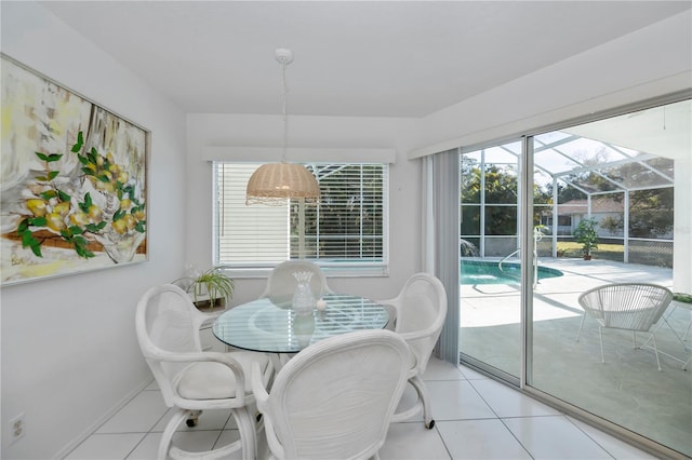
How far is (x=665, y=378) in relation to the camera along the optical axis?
1821 mm

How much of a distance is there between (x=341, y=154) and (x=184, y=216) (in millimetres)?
1778

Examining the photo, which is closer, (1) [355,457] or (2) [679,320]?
(1) [355,457]

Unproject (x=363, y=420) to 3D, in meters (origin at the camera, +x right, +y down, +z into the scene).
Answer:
(0.07, 0.73, 1.12)

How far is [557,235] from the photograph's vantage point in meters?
2.28

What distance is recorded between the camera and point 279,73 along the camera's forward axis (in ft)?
7.48

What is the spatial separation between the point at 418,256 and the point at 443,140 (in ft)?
4.12

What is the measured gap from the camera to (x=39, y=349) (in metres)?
1.55

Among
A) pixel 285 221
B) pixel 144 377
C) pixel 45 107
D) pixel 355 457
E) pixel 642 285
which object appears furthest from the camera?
pixel 285 221

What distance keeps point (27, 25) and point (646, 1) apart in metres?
3.19

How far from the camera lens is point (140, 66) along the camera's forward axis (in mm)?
2188

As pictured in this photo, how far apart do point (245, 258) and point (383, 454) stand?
2229mm

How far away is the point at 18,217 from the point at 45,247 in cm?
20

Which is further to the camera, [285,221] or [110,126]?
[285,221]

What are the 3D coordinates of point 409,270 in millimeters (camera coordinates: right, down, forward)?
(712, 457, 3295)

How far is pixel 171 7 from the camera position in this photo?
1.57 m

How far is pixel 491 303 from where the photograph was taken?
2775 mm

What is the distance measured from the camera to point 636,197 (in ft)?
6.13

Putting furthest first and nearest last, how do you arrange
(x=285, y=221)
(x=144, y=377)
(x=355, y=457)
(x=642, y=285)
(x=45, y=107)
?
1. (x=285, y=221)
2. (x=144, y=377)
3. (x=642, y=285)
4. (x=45, y=107)
5. (x=355, y=457)

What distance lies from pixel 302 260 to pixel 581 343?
94.4 inches

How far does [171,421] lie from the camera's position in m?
1.57

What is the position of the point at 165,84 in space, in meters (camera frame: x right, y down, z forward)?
(-1.53, -1.23, 2.48)
